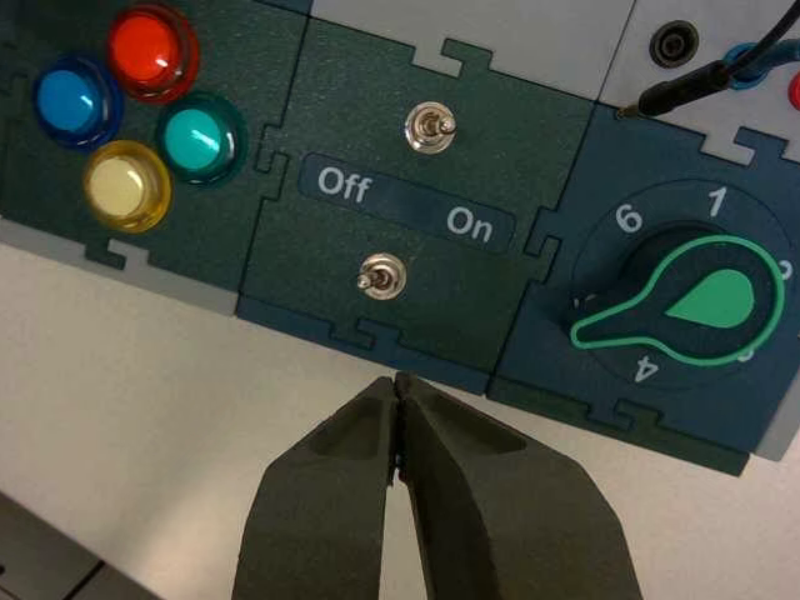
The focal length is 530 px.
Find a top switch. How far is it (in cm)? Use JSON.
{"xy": [430, 129], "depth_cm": 18.0}
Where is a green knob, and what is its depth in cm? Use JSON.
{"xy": [713, 301], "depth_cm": 16.3}
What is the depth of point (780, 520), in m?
0.23
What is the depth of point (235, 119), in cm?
18.3
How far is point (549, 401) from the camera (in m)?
0.20
